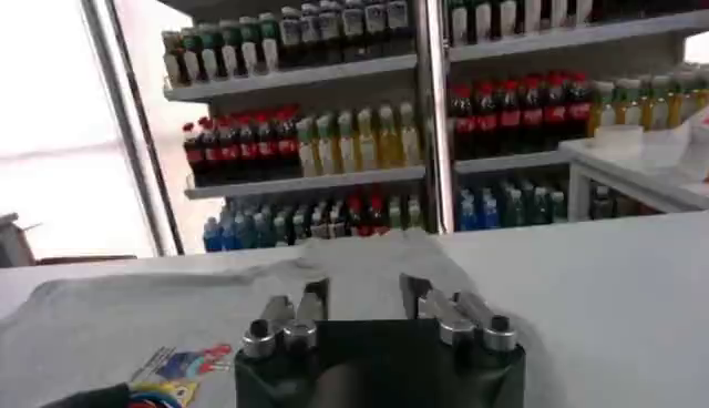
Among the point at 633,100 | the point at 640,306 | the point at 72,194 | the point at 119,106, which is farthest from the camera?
the point at 72,194

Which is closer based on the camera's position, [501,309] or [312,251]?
[501,309]

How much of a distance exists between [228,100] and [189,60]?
0.29 m

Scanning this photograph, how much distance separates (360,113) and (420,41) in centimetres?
30.3

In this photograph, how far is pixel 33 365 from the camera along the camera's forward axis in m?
0.36

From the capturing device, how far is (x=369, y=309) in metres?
0.38

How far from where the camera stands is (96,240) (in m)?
2.23

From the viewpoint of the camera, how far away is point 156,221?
2090mm

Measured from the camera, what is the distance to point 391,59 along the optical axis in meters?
1.17

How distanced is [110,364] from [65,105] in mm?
2263

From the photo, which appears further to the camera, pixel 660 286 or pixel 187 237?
pixel 187 237

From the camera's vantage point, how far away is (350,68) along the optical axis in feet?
3.87

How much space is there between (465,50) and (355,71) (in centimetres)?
34.6

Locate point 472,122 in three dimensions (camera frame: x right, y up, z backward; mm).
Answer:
(368, 287, -1185)

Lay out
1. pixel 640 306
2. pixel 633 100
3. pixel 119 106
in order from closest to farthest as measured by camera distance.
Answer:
pixel 640 306
pixel 633 100
pixel 119 106

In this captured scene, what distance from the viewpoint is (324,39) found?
1202mm

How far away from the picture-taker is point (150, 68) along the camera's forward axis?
1.85 m

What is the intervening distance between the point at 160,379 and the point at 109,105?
6.994 feet

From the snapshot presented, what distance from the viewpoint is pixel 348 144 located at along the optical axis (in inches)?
49.30

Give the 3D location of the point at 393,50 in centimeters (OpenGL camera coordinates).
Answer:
(11.6, 53.0, -120.9)

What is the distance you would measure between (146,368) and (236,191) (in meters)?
1.06

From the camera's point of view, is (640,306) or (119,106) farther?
(119,106)

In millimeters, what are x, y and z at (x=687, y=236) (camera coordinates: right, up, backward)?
(396, -30, -437)
